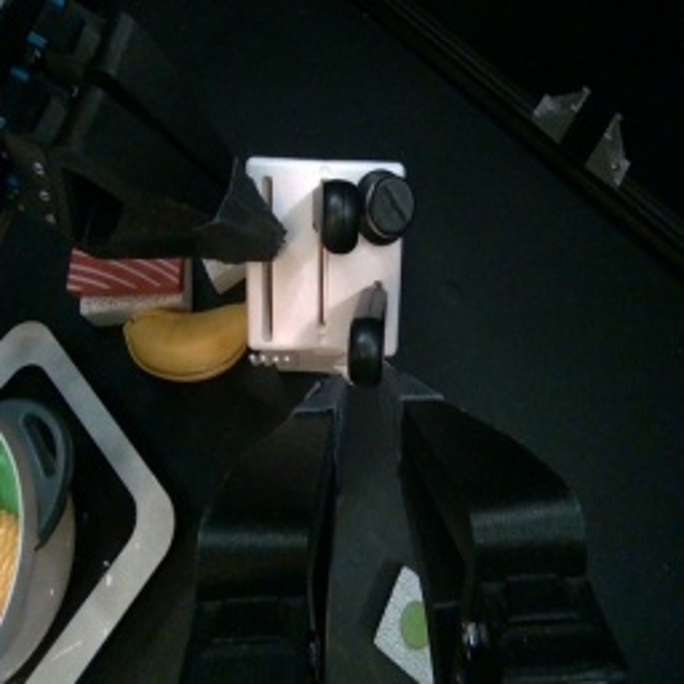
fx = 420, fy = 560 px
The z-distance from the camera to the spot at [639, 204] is 32 cm.
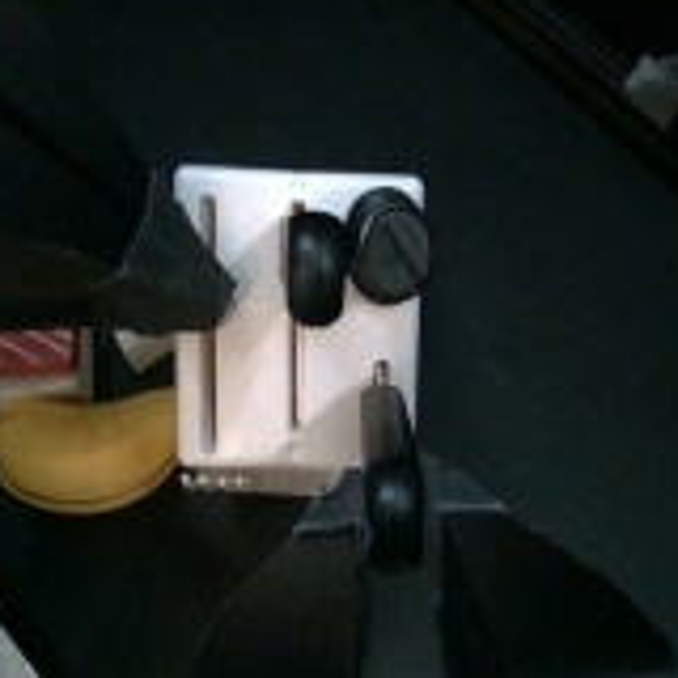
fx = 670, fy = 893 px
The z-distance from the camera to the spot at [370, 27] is 39 cm.
